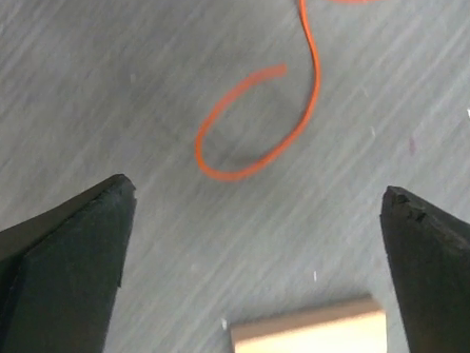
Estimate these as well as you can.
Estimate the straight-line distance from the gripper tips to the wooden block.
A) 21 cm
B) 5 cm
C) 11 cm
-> C
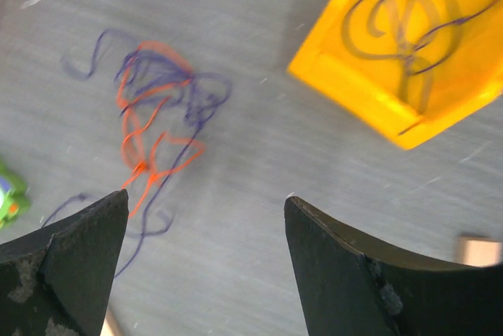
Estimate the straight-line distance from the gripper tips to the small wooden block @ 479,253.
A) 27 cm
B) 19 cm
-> A
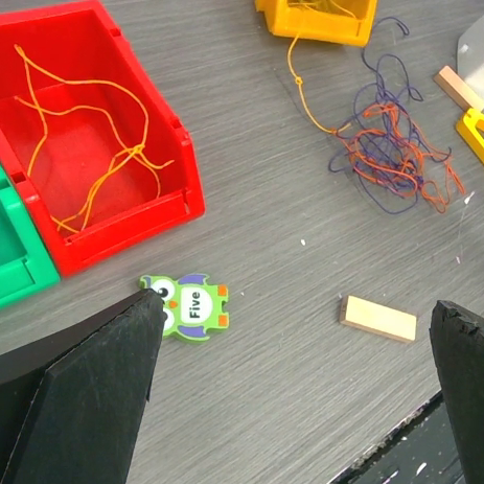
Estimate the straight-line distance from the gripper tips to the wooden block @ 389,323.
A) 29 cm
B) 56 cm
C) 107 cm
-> A
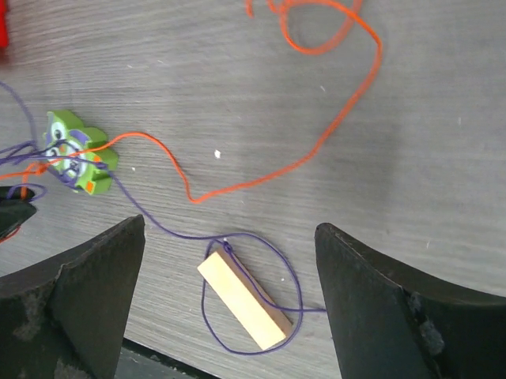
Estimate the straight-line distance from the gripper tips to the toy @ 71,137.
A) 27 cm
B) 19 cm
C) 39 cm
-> B
